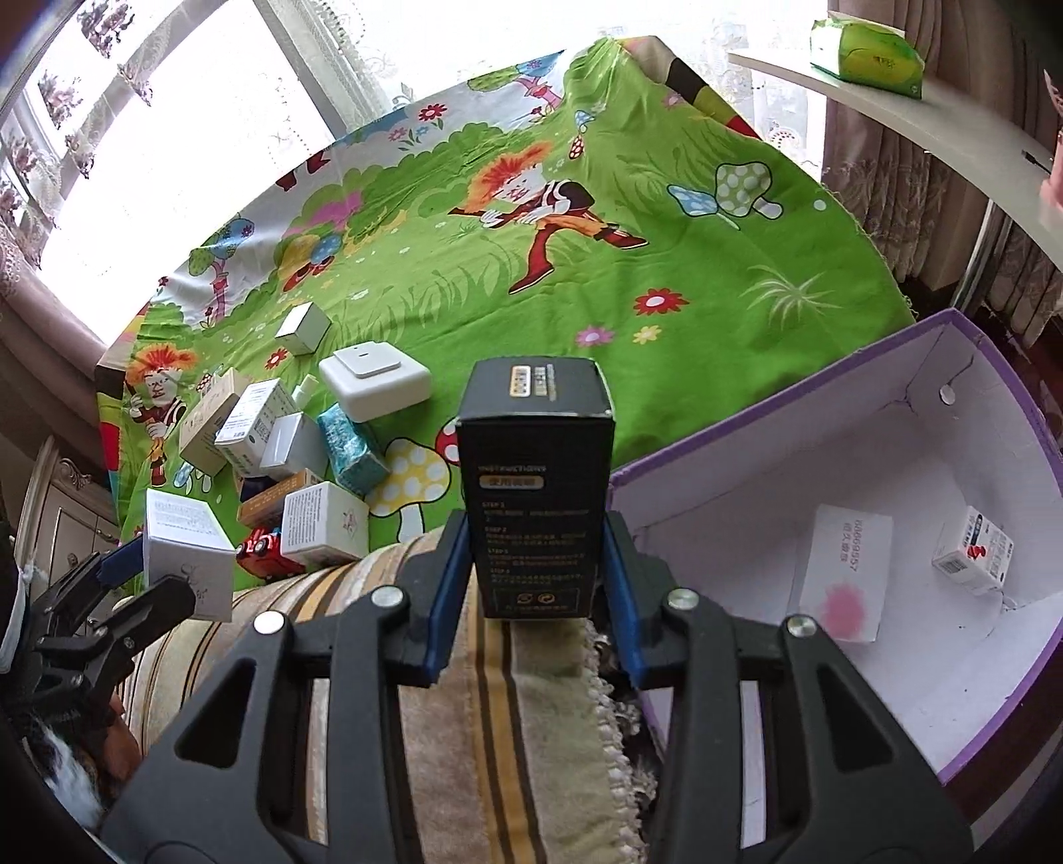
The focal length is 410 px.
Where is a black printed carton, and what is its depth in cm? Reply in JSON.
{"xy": [538, 492], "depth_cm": 10.2}
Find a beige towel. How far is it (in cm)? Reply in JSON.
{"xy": [504, 731], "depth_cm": 10.2}
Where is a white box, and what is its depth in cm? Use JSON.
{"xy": [844, 578], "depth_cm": 19.0}
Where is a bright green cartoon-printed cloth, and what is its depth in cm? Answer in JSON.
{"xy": [664, 265], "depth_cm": 28.1}
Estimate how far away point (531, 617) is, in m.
0.127
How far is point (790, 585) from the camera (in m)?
0.210
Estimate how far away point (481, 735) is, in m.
0.099
